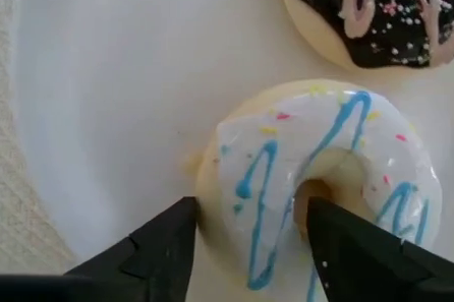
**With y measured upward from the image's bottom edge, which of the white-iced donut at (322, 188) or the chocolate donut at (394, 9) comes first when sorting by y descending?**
The chocolate donut.

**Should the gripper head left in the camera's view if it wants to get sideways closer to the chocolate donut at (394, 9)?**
No.

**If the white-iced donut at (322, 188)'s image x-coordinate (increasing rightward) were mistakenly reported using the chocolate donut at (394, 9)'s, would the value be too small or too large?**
Too large.

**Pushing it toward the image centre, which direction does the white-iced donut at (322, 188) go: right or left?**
Left.

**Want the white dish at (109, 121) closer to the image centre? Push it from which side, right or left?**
Left.

